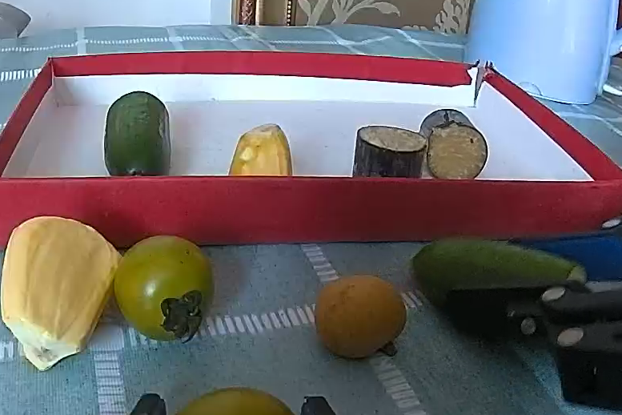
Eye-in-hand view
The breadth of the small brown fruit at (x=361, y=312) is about 0.03 m.
